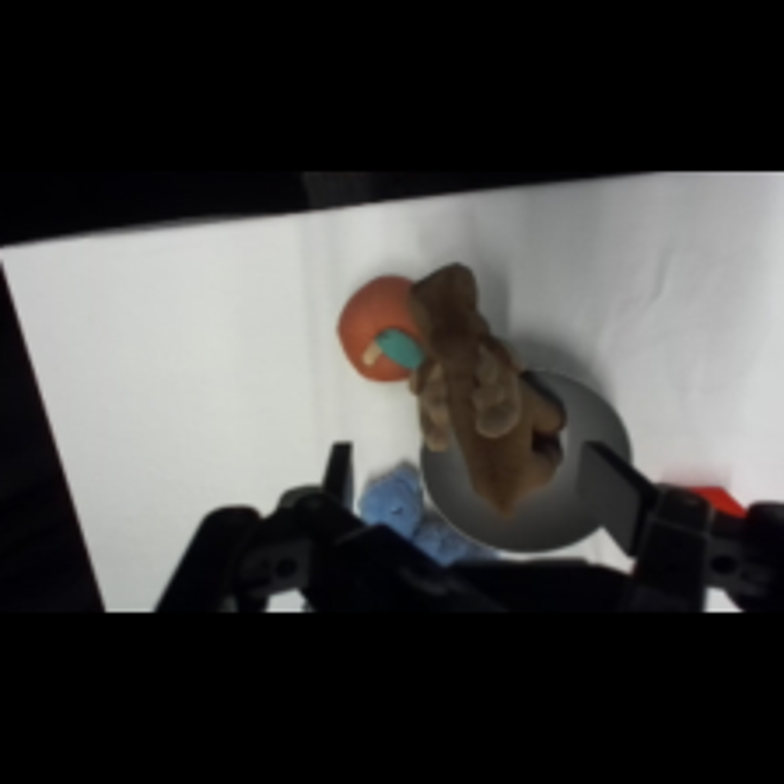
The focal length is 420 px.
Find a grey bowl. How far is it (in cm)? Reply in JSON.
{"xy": [596, 421], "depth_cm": 36.5}
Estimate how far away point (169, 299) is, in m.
0.46
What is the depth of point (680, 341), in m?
0.37
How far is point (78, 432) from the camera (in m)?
0.54
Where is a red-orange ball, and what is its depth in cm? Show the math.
Location: (372, 320)
Edge pixels: (379, 278), (379, 379)
Span in the image = 379 - 278 = 101 px
Real span ~ 8.7 cm
Depth = focal length * real span / span in the image = 420 * 8.7 / 101 = 36.2 cm
